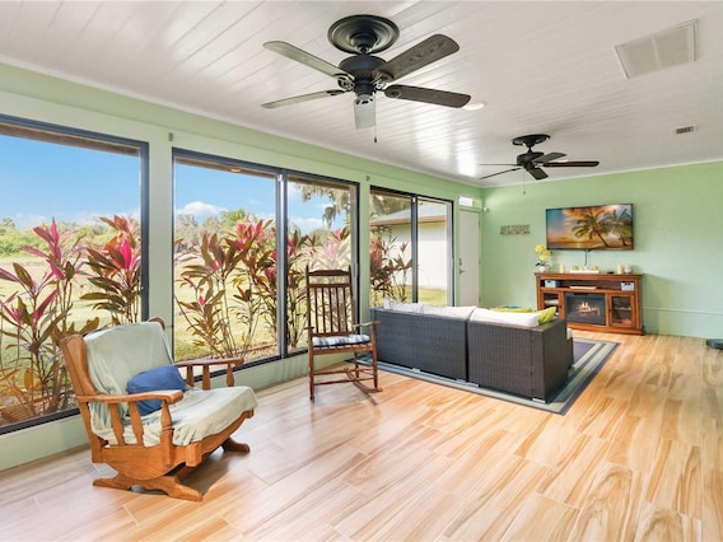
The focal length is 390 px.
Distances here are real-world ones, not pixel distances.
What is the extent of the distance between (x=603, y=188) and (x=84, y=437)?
24.6 feet

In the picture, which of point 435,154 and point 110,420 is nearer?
point 110,420

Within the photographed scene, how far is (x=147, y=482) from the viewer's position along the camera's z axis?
2193mm

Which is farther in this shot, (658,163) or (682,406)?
(658,163)

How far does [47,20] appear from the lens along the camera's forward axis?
2117mm

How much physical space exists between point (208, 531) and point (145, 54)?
9.12 feet

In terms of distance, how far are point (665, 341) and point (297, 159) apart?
5653 mm

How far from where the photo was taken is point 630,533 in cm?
182

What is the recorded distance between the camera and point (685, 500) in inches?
80.7

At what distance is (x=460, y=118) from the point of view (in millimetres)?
3762

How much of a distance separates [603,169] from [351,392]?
541 centimetres

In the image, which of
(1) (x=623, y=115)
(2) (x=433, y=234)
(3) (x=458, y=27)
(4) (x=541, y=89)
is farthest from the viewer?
(2) (x=433, y=234)

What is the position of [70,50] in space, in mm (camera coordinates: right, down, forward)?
(-1804, -1370, 2409)

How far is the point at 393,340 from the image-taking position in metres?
4.50

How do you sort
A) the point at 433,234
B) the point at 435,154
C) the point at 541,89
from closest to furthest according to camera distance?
the point at 541,89 < the point at 435,154 < the point at 433,234

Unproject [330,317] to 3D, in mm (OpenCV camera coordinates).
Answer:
(-337, 504, 4207)

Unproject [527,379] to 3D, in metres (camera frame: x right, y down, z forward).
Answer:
(1.47, 0.96, 3.44)

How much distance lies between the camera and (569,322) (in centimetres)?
653

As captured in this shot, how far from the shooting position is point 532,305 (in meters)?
7.25

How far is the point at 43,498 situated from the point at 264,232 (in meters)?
2.59

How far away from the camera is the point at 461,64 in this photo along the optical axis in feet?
8.64

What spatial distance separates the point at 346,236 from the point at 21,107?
3194mm
